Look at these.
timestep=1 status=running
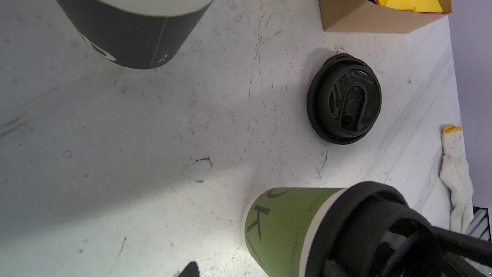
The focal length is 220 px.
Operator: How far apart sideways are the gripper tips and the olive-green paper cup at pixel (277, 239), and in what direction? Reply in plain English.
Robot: The lateral shift required before the jaws line up with the olive-green paper cup at pixel (277, 239) is 0.8 cm right.
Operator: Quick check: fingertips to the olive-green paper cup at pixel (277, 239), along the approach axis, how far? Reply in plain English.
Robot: Along where the gripper points, the separation between its tips and the olive-green paper cup at pixel (277, 239) is 3.5 cm.
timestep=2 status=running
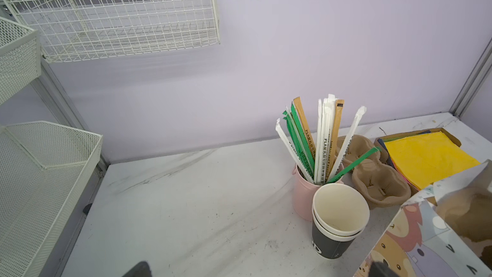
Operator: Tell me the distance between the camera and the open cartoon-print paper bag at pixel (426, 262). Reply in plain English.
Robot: The distance between the camera and the open cartoon-print paper bag at pixel (426, 262) comes out to 17.5 cm.
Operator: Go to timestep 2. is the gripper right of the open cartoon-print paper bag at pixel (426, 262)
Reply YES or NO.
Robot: NO
